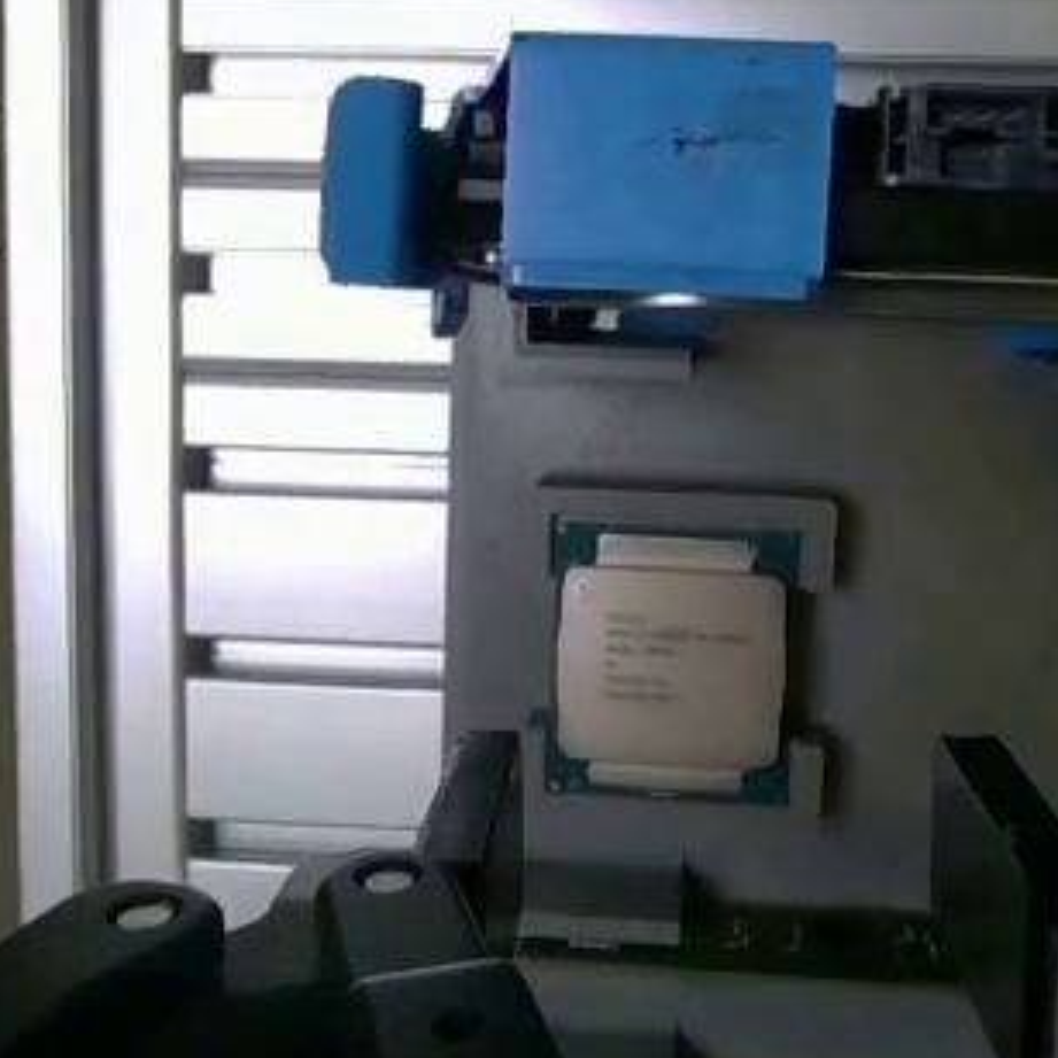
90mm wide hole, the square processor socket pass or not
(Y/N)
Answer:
Y
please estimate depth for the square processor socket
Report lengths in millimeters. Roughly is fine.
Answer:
252
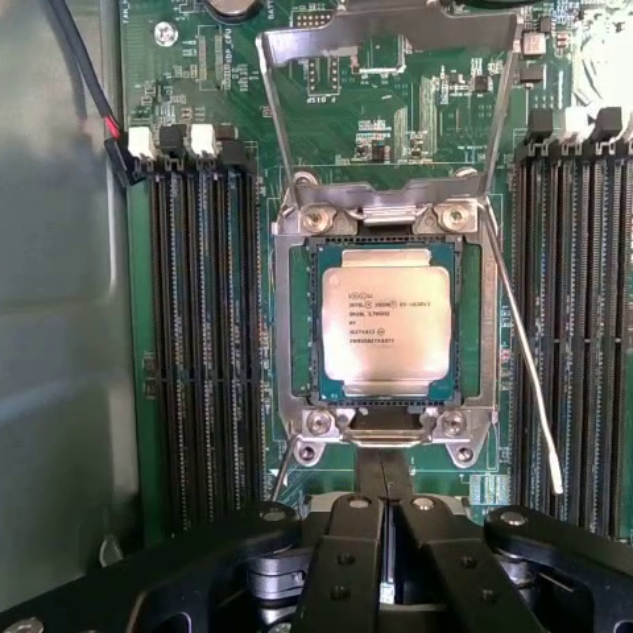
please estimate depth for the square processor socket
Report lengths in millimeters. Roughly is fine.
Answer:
176
